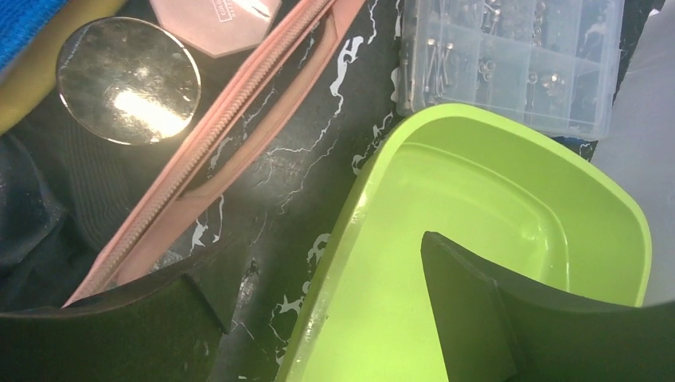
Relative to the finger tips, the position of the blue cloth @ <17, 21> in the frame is higher.
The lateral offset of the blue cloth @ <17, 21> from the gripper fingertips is 4.3 in to the left.
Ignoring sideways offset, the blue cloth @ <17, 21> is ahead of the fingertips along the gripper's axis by 1.7 in.
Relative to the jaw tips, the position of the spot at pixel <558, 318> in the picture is lower.
